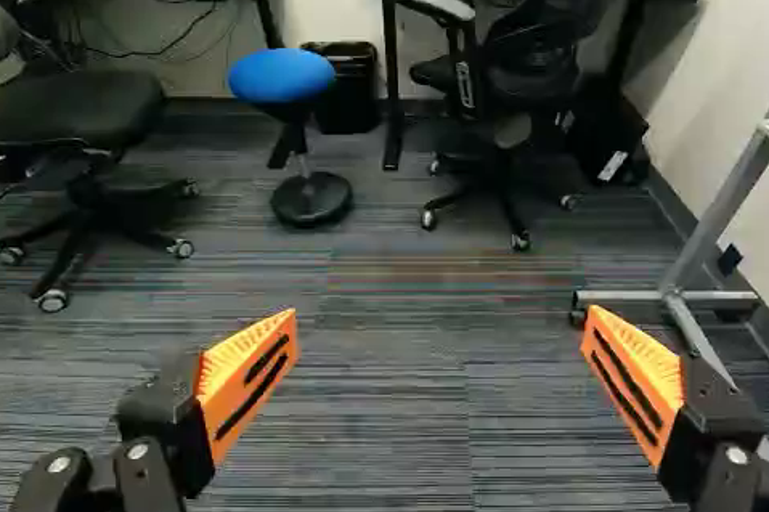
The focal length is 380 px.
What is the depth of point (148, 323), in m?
1.136
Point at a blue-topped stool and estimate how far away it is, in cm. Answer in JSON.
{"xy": [280, 82], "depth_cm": 108.9}
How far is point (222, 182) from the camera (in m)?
1.696
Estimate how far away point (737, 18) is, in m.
1.197
